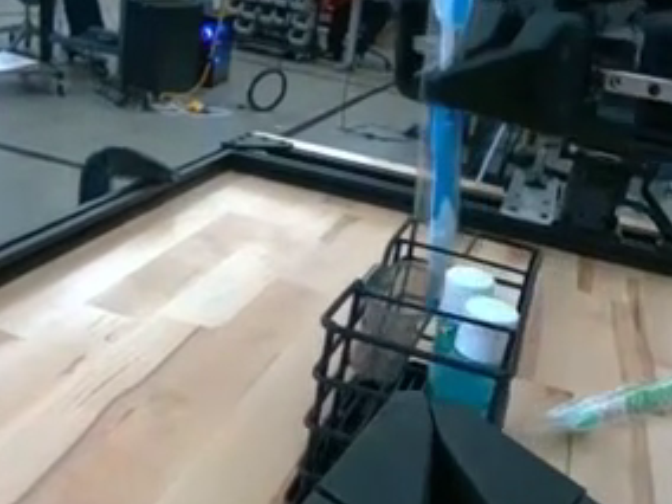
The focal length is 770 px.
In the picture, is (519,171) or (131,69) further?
(131,69)

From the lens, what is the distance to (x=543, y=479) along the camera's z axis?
0.252 feet

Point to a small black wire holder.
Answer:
[375, 311]

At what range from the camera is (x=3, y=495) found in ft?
1.11

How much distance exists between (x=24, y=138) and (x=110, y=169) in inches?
105.75

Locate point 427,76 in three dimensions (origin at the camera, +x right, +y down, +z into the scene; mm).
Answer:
(43, -82, 363)

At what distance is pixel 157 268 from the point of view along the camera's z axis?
0.56 m

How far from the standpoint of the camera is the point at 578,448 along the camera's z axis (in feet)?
1.41

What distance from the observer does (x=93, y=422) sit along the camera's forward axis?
15.39 inches

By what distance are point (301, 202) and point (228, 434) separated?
0.36 meters

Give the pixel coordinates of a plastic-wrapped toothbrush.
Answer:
(443, 145)

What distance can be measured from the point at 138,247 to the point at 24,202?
85.32 inches

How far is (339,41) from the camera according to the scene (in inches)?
166.73

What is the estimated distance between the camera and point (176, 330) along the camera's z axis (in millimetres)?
484

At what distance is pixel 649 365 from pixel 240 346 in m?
0.29

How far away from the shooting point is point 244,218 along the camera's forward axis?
67.1 cm

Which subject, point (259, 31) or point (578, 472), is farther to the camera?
point (259, 31)

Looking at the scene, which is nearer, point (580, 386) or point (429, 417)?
point (429, 417)

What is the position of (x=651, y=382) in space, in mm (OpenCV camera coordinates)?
(209, 86, 497)
